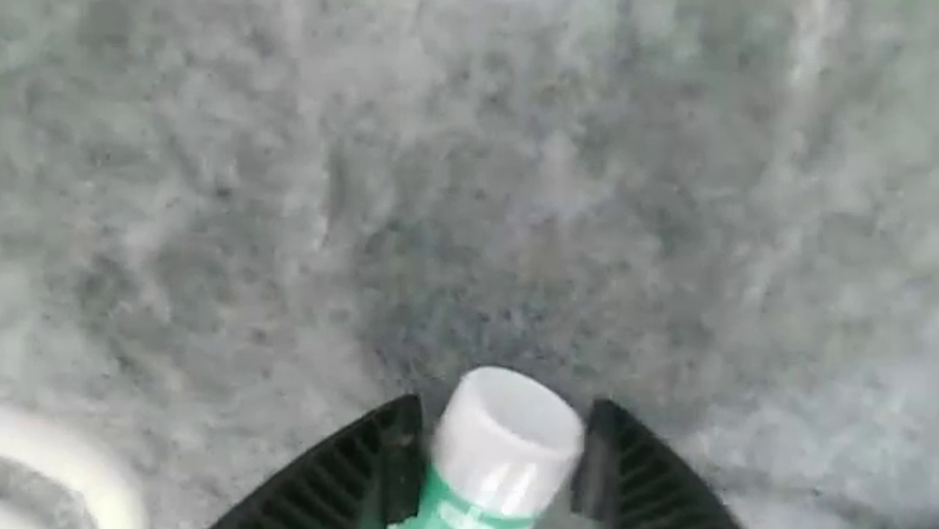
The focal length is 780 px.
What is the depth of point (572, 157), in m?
0.113
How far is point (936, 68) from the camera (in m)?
0.107
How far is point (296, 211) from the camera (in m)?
0.120
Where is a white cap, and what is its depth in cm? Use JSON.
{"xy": [491, 479], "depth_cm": 11.9}
